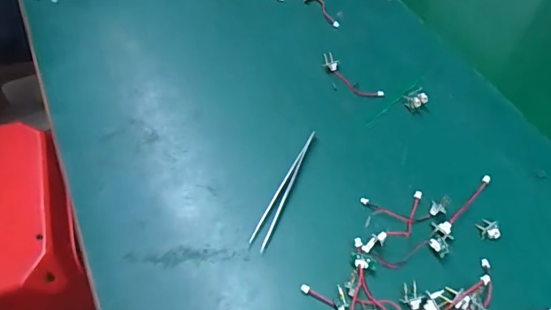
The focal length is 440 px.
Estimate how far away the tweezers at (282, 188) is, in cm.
31.7
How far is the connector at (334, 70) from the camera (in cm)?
38.1
